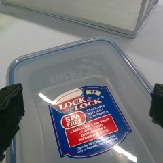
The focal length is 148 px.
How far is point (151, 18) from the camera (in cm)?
30.6
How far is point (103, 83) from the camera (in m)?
0.21
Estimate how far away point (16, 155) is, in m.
0.17
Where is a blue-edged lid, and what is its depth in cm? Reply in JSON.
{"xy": [79, 92], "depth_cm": 12.1}
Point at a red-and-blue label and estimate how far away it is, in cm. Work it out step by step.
Position in the image: (88, 119)
Edges: (81, 87), (98, 154)
Span in the image = sqrt((98 - 81)**2 + (154 - 87)**2) = 69 px
Real span ~ 5.2 cm
Distance from the camera = focal length * real span / span in the image = 148 * 5.2 / 69 = 11.2 cm
